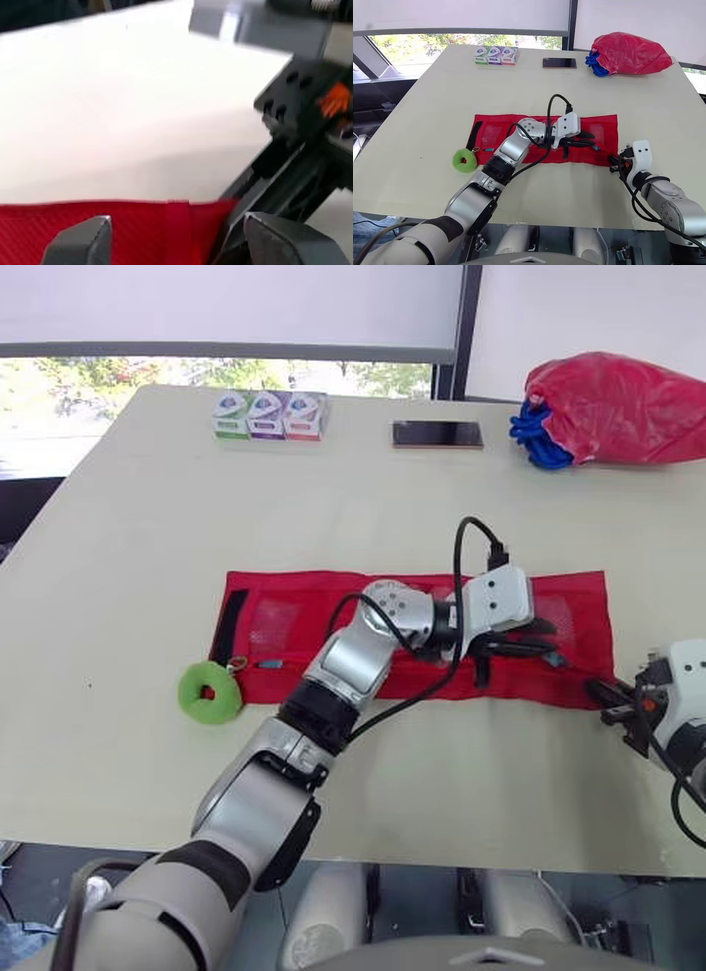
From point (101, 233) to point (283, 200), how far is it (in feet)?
0.350

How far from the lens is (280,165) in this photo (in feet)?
0.616

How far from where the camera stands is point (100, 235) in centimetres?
8.2

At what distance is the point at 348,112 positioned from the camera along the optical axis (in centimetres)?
16.6

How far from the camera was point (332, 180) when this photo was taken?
179mm

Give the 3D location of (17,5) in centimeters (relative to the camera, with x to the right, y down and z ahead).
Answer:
(-31.9, -25.4, 90.0)

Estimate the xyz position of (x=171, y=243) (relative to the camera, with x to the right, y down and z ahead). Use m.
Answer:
(-0.002, 0.046, 0.183)

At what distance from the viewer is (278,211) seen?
17.4 centimetres

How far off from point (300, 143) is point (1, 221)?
0.138 m

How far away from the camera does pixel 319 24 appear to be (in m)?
0.151

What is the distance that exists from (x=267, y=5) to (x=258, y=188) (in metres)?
0.073

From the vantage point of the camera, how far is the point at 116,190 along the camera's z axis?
25.7 cm

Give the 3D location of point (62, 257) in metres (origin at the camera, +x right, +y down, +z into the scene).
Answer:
(-0.019, 0.021, 0.071)

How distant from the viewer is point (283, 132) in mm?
188

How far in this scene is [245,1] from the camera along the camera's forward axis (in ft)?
0.471
